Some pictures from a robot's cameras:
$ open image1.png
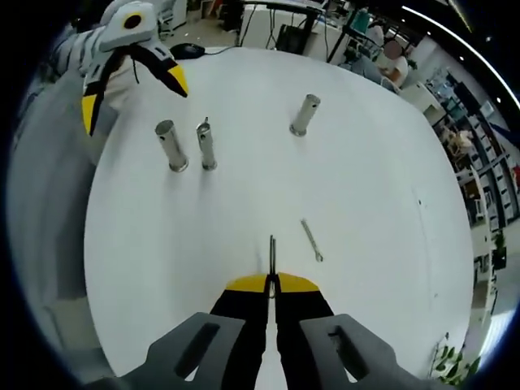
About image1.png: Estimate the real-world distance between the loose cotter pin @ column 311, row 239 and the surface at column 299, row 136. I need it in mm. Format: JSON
{"result_mm": 149}
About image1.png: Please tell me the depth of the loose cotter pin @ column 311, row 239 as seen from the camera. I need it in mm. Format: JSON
{"result_mm": 188}
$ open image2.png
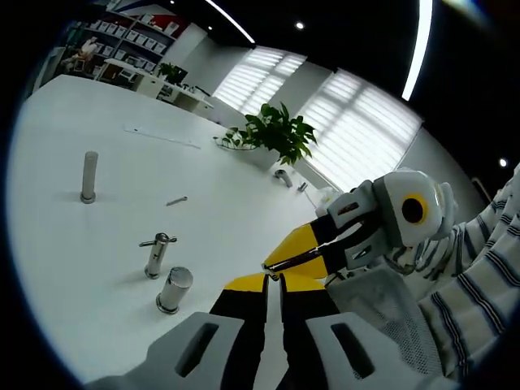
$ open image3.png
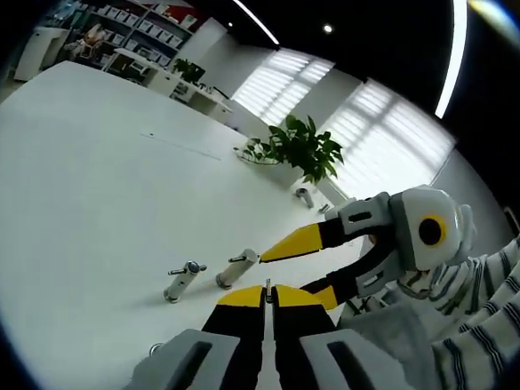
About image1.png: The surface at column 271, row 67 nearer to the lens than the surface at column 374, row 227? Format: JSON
{"result": false}
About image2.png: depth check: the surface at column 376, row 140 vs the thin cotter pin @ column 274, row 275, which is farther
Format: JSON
{"result": "surface at column 376, row 140"}
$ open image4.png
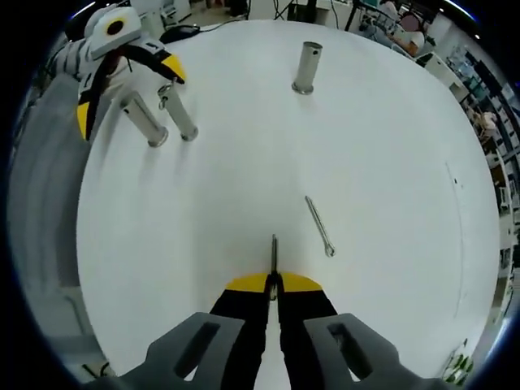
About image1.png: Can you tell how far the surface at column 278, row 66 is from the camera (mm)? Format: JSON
{"result_mm": 323}
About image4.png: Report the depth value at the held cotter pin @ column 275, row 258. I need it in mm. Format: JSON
{"result_mm": 124}
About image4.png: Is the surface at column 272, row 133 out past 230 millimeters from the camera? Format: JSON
{"result": false}
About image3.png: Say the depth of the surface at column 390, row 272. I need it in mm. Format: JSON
{"result_mm": 131}
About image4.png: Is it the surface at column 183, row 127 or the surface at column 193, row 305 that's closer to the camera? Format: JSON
{"result": "surface at column 193, row 305"}
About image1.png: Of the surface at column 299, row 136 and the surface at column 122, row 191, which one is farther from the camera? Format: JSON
{"result": "surface at column 299, row 136"}
